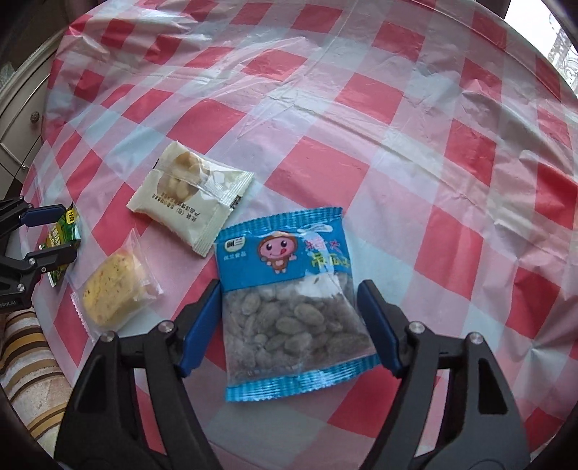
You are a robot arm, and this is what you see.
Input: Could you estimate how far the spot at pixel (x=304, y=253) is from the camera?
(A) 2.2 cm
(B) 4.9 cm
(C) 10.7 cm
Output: C
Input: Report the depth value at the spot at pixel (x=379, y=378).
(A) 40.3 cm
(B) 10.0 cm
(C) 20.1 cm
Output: B
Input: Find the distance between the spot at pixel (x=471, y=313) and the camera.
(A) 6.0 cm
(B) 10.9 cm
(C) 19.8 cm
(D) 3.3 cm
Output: B
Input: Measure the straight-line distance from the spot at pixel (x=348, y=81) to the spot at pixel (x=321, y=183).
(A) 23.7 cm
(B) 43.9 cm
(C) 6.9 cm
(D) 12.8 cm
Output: D
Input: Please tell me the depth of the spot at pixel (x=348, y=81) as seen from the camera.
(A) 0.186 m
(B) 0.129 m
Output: A
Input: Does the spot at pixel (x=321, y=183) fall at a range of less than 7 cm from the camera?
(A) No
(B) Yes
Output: A
